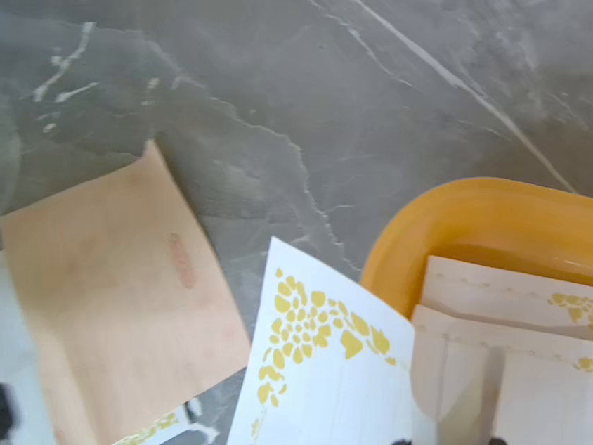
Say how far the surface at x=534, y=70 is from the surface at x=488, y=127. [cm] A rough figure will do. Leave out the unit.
4

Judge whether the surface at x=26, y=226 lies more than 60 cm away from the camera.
No.

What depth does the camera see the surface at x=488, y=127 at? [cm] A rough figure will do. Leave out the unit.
25

